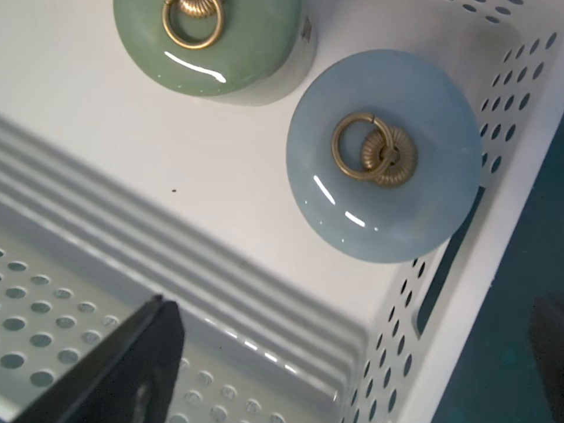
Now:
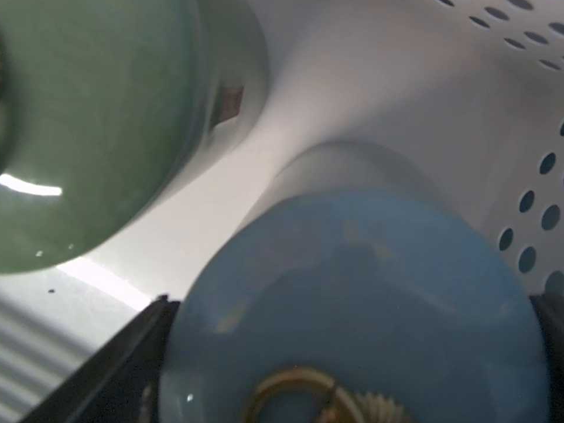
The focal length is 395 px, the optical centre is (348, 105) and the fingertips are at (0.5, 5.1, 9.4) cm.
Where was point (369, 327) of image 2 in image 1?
[392, 95]
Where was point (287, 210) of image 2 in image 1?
[351, 58]
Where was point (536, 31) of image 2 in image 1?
out of view
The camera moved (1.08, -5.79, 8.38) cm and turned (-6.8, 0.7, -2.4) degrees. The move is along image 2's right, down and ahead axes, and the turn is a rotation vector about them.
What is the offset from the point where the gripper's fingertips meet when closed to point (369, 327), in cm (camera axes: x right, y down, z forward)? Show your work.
In image 1: (392, 95)
Lens distortion: small
Without the rotation = (392, 95) rotated by (6.8, -0.7, 2.4) degrees = (389, 50)
Disparity in y = 50 - 327 = -277 px
Pixels from centre = 50 - 105 = -55 px
Depth = (focal length × move down - pixels from centre × move ahead) / disparity = (395 × (-5.79) - (-55) × 8.38) / (-277) = (-2287.05 - (-460.9)) / (-277) = -1826.15 / (-277) = 6.6 cm
Right of the camera ≈ 0.4 cm
Down from the camera ≈ 3.5 cm
From the fingertips = (right, down, depth) - fingertips = (0.4, 3.5, 6.6) - (0.5, 5.1, 9.4) = (-0.1, -1.6, -2.8) cm
Between the fingers? no
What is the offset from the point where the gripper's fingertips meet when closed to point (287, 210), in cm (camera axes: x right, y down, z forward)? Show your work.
In image 1: (351, 58)
Lens distortion: small
Without the rotation = (351, 58) rotated by (6.8, -0.7, 2.4) degrees = (349, 10)
Disparity in y = 10 - 210 = -200 px
Pixels from centre = 10 - 105 = -95 px
Depth = (focal length × move down - pixels from centre × move ahead) / disparity = (395 × (-5.79) - (-95) × 8.38) / (-200) = (-2287.05 - (-796.1)) / (-200) = -1490.95 / (-200) = 7.5 cm
Right of the camera = (x - centre x) × depth / focal length = (287 - 348) × 7.5 / 395 = -1.2 cm
Down from the camera = (y - centre y) × depth / focal length = (210 - 105) × 7.5 / 395 = 2.0 cm
From the fingertips = (right, down, depth) - fingertips = (-1.2, 2.0, 7.5) - (0.5, 5.1, 9.4) = (-1.7, -3.1, -1.9) cm
Between the fingers? no
